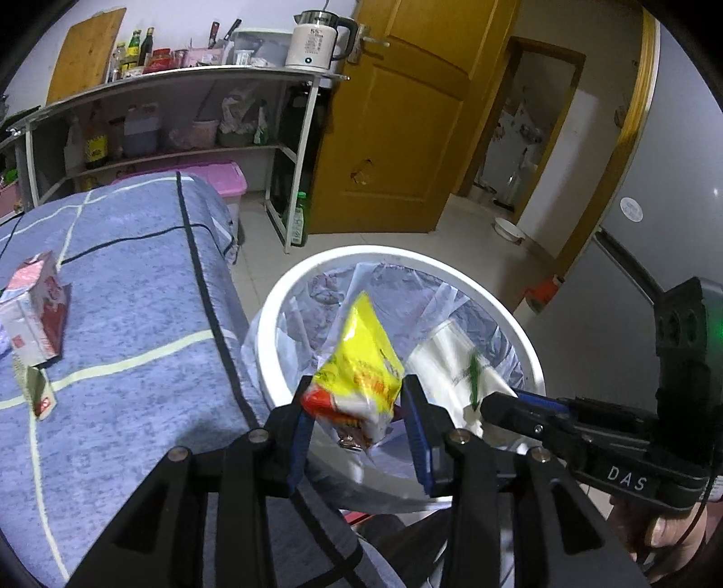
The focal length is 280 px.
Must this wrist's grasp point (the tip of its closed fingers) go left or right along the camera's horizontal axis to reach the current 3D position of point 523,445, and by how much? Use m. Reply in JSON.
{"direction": "right", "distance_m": 0.100}

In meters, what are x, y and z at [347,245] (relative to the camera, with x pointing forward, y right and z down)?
(1.274, -0.049, -0.305)

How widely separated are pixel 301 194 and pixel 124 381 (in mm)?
1023

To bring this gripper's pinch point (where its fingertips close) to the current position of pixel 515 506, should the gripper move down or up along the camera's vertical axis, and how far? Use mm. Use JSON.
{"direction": "down", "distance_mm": 21}

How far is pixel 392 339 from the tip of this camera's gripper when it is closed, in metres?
0.202

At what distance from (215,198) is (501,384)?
1.590 ft

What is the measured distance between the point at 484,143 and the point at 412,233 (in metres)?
1.637

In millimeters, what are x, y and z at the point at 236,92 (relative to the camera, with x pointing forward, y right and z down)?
(679, -423, -762)

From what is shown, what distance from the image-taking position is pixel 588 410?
0.125 meters

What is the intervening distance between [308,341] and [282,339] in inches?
3.49

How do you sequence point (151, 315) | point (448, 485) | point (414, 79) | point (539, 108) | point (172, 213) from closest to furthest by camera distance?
point (448, 485)
point (151, 315)
point (172, 213)
point (414, 79)
point (539, 108)

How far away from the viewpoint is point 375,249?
11.17 inches

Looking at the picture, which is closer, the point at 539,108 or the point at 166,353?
the point at 166,353

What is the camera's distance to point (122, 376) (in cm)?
12.0

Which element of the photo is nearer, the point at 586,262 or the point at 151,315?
the point at 151,315

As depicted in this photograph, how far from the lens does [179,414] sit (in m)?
0.120

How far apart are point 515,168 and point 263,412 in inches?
146.59

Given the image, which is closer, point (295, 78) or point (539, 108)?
point (295, 78)

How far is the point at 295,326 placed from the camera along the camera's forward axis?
238 mm

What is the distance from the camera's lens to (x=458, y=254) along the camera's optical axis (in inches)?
60.14

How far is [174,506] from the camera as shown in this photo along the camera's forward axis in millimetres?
43

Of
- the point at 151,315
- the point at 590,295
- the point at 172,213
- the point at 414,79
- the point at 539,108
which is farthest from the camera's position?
the point at 539,108

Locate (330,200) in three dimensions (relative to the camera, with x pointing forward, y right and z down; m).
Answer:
(1.158, -0.118, -0.488)

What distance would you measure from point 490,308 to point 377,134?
1.055m

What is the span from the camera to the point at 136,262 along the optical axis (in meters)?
0.185

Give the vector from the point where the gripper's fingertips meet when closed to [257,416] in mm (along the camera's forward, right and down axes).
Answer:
(6, -54, 22)

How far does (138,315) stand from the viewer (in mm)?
151
